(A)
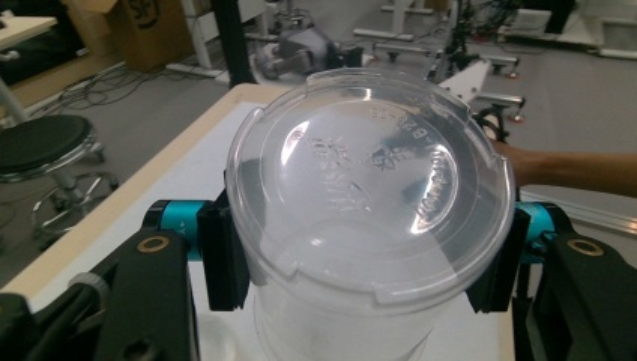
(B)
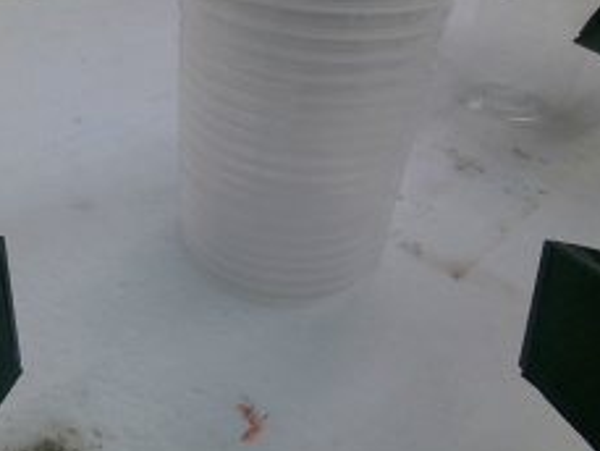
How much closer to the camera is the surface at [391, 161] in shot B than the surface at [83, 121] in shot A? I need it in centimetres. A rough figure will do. 91 cm
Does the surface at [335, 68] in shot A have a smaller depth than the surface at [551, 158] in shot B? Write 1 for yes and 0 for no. 0
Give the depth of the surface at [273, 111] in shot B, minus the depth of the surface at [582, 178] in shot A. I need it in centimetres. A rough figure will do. -26 cm
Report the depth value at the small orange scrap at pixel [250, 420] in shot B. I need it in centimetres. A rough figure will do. 14 cm
